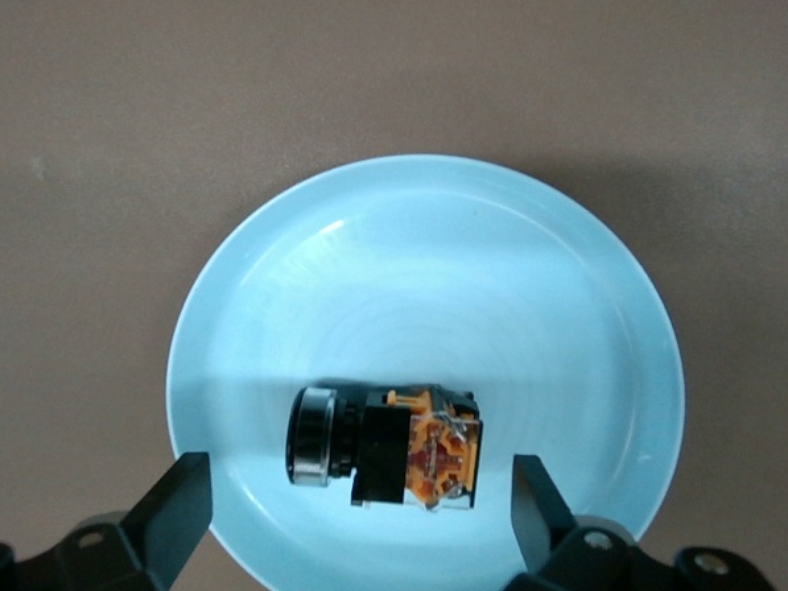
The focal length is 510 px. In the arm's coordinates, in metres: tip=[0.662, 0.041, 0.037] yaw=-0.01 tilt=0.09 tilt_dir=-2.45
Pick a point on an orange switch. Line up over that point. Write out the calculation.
Orange switch: at (387, 446)
Spot straight below the gripper: (365, 464)
Gap right in the image ≈ 0.008 m
Gap up in the image ≈ 0.007 m
Image right, in the arm's axes = (cos(yaw), sin(yaw)) = (cos(-0.01), sin(-0.01)) = (1.000, -0.010)
Image up, in the arm's axes = (-sin(yaw), cos(yaw)) = (0.010, 1.000)
Move = gap right · image right + gap up · image up = 0.008 · (1.000, -0.010) + 0.007 · (0.010, 1.000) = (0.008, 0.007) m
New position = tip + move = (0.662, 0.041) + (0.008, 0.007) = (0.670, 0.048) m
Length of the move = √(0.008² + 0.007²) = 0.011 m
Lined up before moving (within 0.02 m)? 0.011 < 0.02, so yes
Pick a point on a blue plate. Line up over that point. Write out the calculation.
Blue plate: at (423, 271)
Spot straight below the gripper: (365, 464)
Gap right in the image ≈ 0.020 m
Gap up in the image ≈ 0.064 m
Image right, in the arm's axes = (cos(yaw), sin(yaw)) = (cos(-0.01), sin(-0.01)) = (1.000, -0.010)
Image up, in the arm's axes = (-sin(yaw), cos(yaw)) = (0.010, 1.000)
Move = gap right · image right + gap up · image up = 0.020 · (1.000, -0.010) + 0.064 · (0.010, 1.000) = (0.021, 0.064) m
New position = tip + move = (0.662, 0.041) + (0.021, 0.064) = (0.683, 0.105) m
Length of the move = √(0.021² + 0.064²) = 0.067 m
Lined up before moving (within 0.02 m)? 0.067 ≥ 0.02, so no
